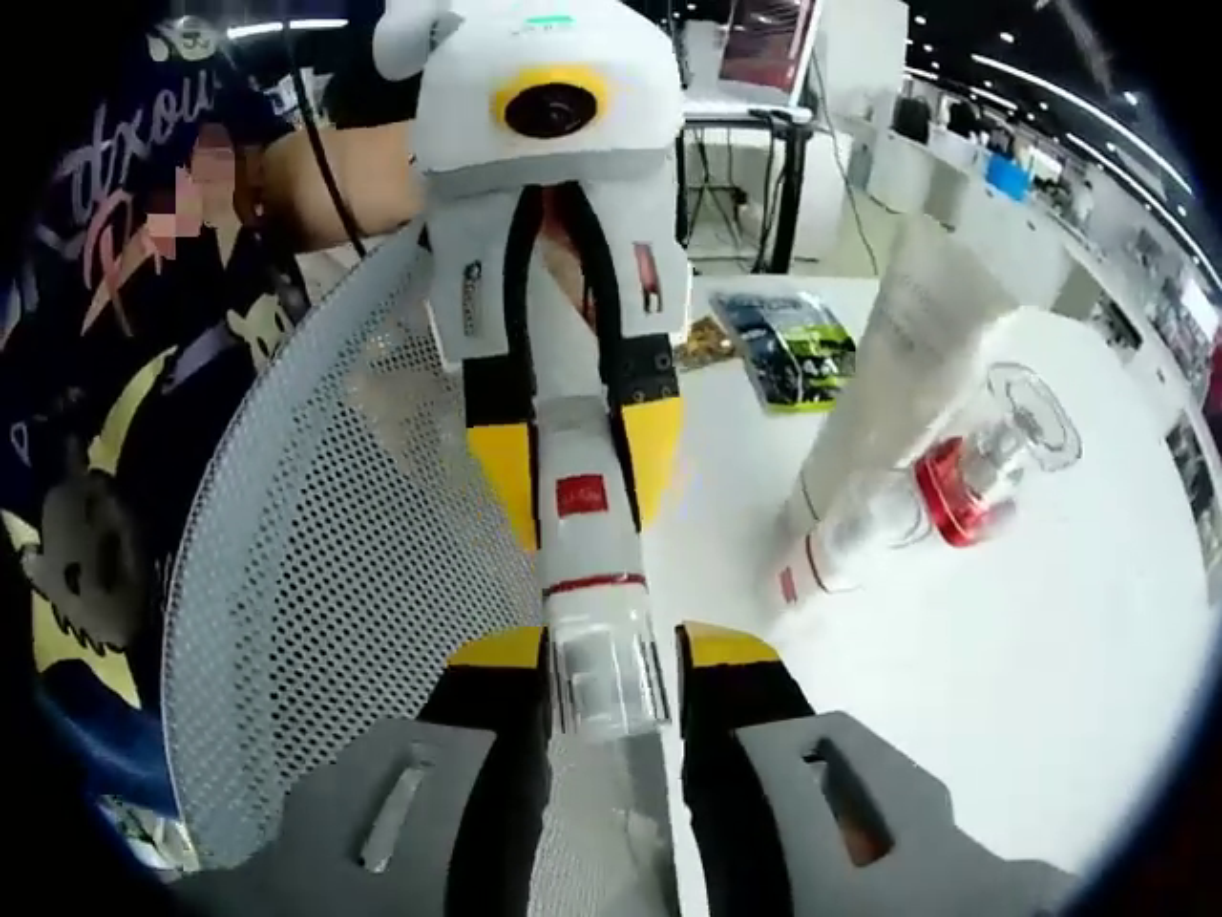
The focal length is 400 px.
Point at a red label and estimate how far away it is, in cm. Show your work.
Pixel: (579, 495)
Endpoints: (558, 497), (604, 492)
Span in pixels = sqrt((604 - 558)^2 + (497 - 492)^2) = 46 px
Real span ≈ 1.4 cm
Depth = focal length * real span / span in pixels = 400 * 1.4 / 46 = 12.2 cm
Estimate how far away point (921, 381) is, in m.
0.106
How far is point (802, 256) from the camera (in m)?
1.811
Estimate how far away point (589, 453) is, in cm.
13.0
